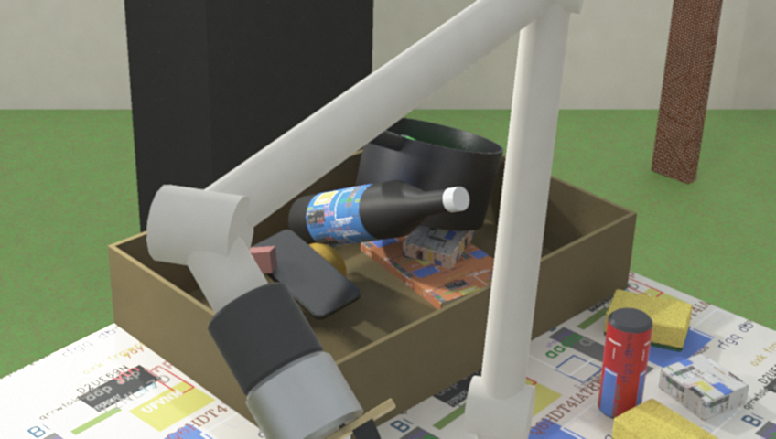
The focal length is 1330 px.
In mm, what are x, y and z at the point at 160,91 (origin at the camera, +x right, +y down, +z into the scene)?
(-504, -283, 2951)

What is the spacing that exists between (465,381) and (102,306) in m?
1.927

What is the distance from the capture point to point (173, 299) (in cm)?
164.7

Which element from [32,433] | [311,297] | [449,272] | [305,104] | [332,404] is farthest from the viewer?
[305,104]

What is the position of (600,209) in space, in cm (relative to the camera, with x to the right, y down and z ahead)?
(30.2, -1.4, 188.9)

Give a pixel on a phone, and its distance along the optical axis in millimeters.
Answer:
(309, 276), 1758 millimeters

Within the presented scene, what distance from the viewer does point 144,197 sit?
10.297 feet

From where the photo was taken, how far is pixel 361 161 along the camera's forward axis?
191.1cm

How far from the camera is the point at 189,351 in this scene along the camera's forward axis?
1658 millimetres

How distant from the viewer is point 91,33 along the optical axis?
4.401m

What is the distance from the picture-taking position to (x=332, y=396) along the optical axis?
0.958 metres

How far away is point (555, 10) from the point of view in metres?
1.275

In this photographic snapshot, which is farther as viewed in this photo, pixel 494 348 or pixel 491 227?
pixel 491 227

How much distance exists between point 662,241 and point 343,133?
284.4 centimetres

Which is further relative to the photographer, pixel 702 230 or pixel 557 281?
pixel 702 230

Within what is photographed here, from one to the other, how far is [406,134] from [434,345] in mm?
478

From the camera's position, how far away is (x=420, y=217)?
170.8 centimetres

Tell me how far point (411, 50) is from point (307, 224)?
698mm

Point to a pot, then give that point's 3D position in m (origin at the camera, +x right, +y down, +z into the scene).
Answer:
(436, 166), at (0.066, -0.072, 1.830)
